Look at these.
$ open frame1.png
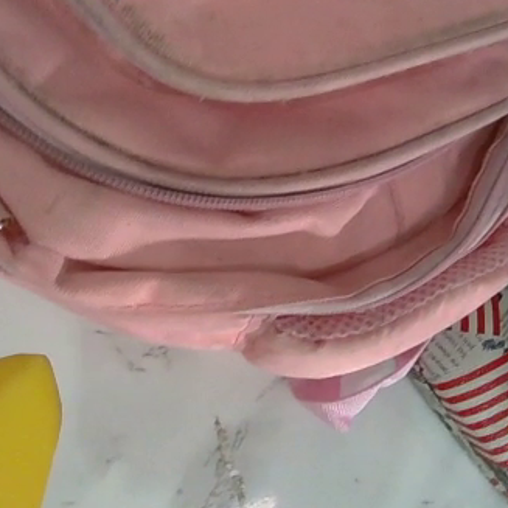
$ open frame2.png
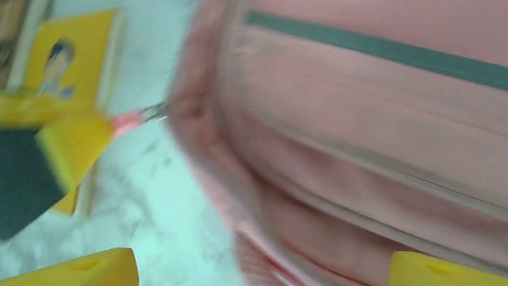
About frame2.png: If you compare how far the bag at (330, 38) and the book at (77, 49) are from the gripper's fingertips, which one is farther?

book

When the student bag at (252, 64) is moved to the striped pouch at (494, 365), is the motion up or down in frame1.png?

down

